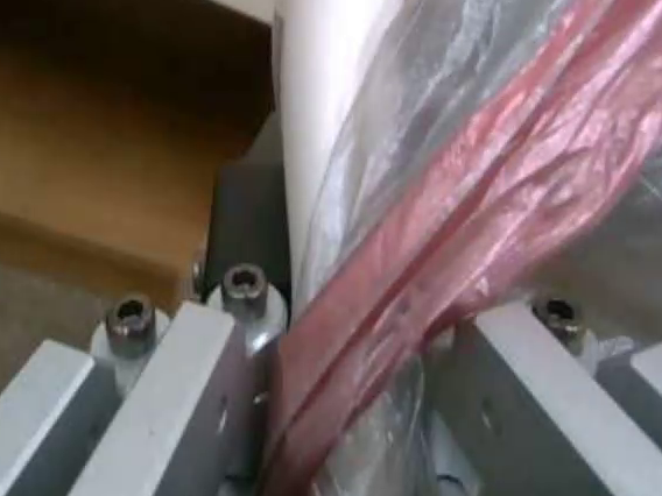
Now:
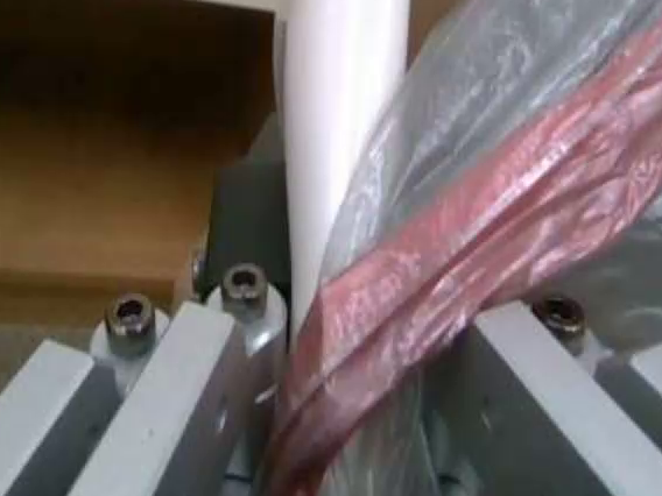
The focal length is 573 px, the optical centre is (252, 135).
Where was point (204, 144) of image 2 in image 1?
[218, 141]
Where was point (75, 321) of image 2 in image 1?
[73, 282]
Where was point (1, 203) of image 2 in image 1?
[18, 149]
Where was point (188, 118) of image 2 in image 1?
[205, 111]
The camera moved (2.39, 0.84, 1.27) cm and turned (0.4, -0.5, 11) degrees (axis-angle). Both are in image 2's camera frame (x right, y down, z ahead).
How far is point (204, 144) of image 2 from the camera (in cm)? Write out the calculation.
In image 1: (218, 141)
Lens distortion: small
With the camera's turn undone = (218, 141) rotated by (-0.4, 0.5, -11) degrees = (225, 151)
Disparity in x = 225 − 204 = 21 px
Pixels from centre = 225 − 252 = -27 px
Depth = (focal length × move right − pixels from centre × move ahead) ÷ disparity = (573 × 2.39 − (-27) × 1.27) ÷ 21 = (1369.47 − (-34.29)) ÷ 21 = 1403.76 ÷ 21 = 66.8 cm
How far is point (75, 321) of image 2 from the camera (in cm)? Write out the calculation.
In image 1: (73, 282)
Lens distortion: small, but non-square pixels can throw off triangulation
Depth by eye ≈ 53.1 cm
